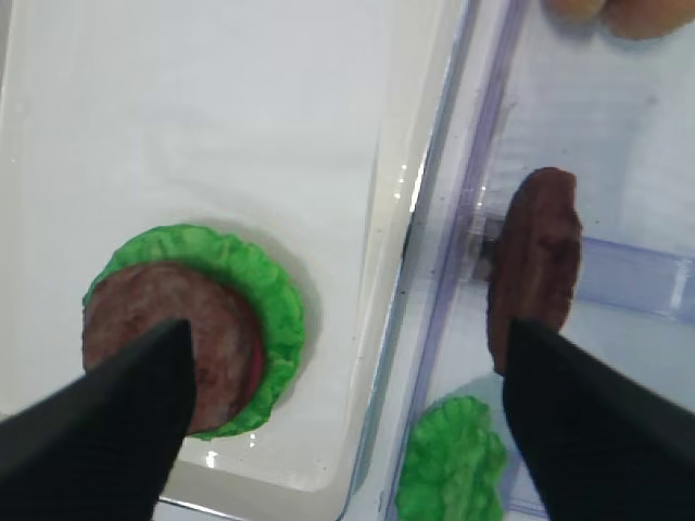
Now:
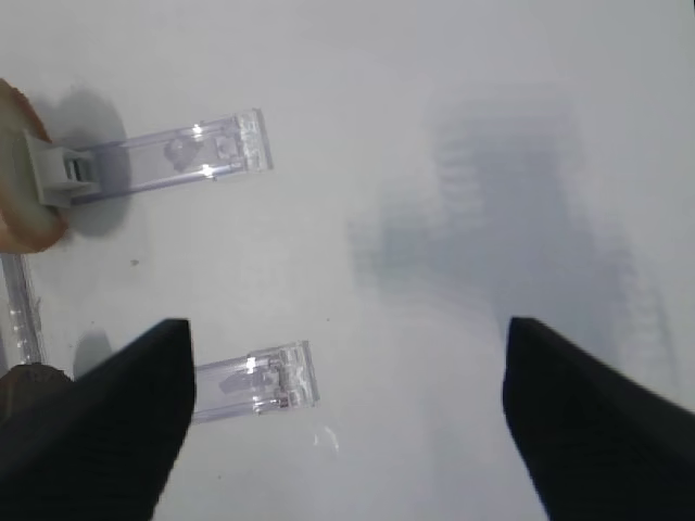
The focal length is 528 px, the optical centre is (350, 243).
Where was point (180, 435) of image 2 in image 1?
on the gripper
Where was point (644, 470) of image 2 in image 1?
on the gripper
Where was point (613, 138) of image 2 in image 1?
out of view
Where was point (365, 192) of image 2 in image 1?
out of view
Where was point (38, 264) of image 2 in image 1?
[536, 55]
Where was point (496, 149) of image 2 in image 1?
out of view
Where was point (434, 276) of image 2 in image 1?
out of view
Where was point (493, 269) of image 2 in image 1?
out of view
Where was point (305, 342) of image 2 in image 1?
out of view
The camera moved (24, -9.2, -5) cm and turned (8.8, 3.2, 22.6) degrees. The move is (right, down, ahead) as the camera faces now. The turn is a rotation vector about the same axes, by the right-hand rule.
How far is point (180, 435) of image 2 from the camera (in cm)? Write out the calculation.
In image 1: it moves with the camera, so can't triangulate
Depth by eye ≈ 11.4 cm
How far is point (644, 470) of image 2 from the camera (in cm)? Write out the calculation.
In image 1: it moves with the camera, so can't triangulate
Depth by eye ≈ 6.9 cm
